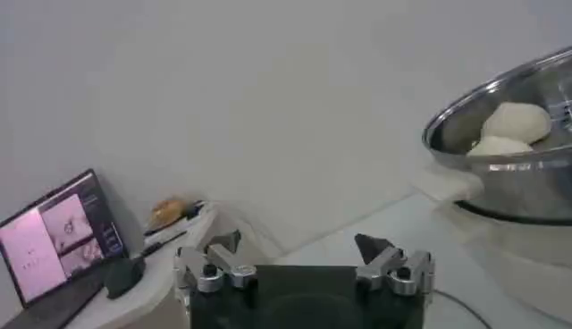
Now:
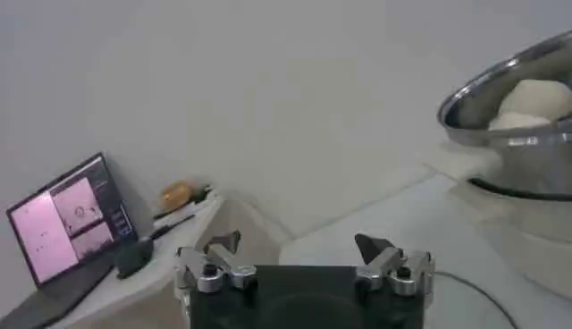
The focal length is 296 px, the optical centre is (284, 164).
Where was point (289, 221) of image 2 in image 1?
[281, 235]
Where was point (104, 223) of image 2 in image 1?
[94, 240]
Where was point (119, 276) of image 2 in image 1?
[109, 297]
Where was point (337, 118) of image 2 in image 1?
[328, 134]
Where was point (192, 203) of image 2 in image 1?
[184, 219]
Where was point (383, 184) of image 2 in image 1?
[374, 199]
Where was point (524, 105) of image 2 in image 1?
[504, 127]
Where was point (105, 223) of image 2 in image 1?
[96, 239]
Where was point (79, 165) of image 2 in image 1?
[69, 182]
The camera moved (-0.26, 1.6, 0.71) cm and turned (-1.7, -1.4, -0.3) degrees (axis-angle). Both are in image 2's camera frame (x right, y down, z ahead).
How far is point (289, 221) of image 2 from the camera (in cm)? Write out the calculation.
Same point in image 1: (281, 235)
Lens distortion: small
Corrected for the turn = (281, 235) rotated by (1.7, 1.4, 0.3) degrees = (288, 226)
Shift in y = 226 − 221 = 5 px, too small to triangulate
Estimated depth ≈ 77.3 cm
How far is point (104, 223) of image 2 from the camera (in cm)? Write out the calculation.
Same point in image 1: (94, 240)
Lens distortion: small
Corrected for the turn = (94, 240) rotated by (1.7, 1.4, 0.3) degrees = (105, 229)
Shift in y = 229 − 223 = 6 px, too small to triangulate
Estimated depth ≈ 75.3 cm
